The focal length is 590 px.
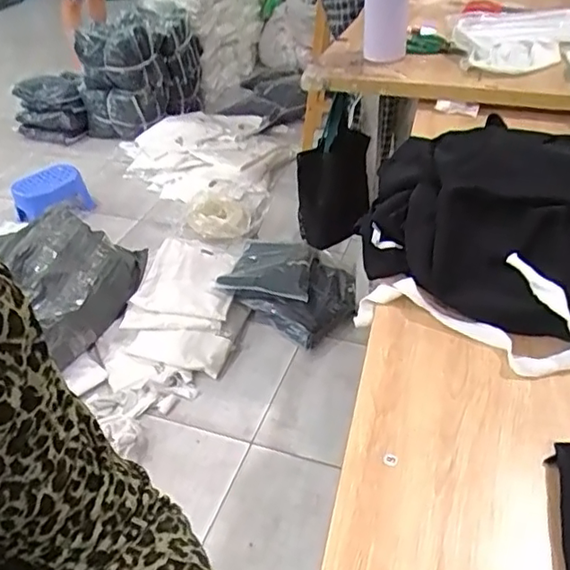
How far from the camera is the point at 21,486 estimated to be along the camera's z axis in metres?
0.255

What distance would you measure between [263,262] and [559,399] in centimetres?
125.5

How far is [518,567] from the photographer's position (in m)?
0.425

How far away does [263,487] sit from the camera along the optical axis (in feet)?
4.319

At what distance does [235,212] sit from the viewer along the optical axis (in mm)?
2018

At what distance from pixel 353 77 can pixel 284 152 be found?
4.046ft

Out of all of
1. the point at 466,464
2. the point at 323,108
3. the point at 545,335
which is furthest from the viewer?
the point at 323,108

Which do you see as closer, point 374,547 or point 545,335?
point 374,547

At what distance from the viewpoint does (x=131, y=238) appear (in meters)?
2.066

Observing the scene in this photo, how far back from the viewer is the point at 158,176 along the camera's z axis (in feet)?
7.418

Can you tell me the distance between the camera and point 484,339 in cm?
60.4

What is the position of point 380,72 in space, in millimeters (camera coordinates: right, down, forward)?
(168, -374, 1036)

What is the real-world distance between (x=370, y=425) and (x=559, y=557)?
0.177 meters

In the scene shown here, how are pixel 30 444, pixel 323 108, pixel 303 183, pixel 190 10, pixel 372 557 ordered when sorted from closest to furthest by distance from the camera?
pixel 30 444
pixel 372 557
pixel 303 183
pixel 323 108
pixel 190 10

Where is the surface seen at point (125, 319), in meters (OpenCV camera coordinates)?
(-0.441, 0.096, 1.636)

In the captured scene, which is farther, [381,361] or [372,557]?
[381,361]

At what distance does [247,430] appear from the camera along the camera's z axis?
1.416 meters

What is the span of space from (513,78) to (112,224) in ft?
5.030

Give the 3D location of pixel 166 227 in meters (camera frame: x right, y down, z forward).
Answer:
(-0.407, -0.198, 2.024)

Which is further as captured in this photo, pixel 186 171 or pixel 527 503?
pixel 186 171

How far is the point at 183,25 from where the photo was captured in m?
2.423

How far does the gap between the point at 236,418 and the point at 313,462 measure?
234mm

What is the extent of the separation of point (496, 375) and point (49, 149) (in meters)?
2.427
